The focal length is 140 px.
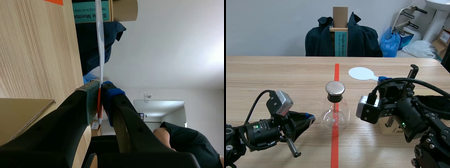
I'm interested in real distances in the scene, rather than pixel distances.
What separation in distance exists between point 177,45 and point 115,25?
1.013 meters

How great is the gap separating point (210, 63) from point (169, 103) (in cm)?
104.5

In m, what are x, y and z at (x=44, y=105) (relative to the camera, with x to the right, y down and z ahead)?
(-0.071, 0.023, 0.140)

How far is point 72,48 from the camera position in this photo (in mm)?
416

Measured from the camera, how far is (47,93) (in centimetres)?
29.9

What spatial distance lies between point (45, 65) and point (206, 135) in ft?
8.146

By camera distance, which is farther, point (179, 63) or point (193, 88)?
point (193, 88)

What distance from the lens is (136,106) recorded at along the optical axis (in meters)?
2.616

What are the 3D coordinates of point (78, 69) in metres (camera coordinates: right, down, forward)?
(-0.121, -0.046, 0.461)

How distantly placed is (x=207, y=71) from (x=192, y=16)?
962 mm

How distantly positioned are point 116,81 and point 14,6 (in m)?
2.036

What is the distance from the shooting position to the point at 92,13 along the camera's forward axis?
47.6 centimetres

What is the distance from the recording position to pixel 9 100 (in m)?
0.155

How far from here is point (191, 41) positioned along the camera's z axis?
1.238 m

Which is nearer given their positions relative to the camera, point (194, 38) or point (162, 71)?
point (194, 38)

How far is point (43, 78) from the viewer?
0.938 ft

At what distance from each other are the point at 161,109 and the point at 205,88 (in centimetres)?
82.2

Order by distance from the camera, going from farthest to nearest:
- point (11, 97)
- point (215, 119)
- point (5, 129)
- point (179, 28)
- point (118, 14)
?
point (215, 119) → point (179, 28) → point (118, 14) → point (11, 97) → point (5, 129)

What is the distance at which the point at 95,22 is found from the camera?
470 millimetres

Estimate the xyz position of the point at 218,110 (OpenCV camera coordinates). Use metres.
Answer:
(1.630, 0.426, 2.116)

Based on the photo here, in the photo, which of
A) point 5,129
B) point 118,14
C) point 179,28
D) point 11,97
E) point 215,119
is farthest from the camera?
point 215,119

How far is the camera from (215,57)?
142.1cm

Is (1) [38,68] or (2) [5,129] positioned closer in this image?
(2) [5,129]
